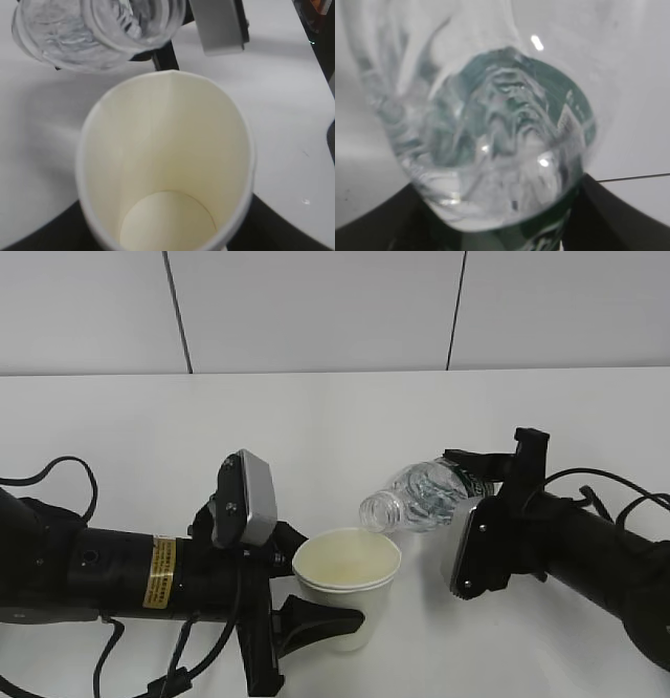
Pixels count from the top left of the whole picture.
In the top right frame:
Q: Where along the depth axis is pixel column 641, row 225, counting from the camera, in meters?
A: 0.066 m from the camera.
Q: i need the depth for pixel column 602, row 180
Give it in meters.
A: Looks like 0.407 m.
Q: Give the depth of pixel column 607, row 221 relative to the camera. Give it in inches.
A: Somewhere near 2.7 in.
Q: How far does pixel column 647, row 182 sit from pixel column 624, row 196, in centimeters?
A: Around 3.9 cm, point to point.
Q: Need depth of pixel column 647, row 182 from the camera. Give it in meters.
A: 0.384 m.
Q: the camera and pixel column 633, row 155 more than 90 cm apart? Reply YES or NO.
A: NO
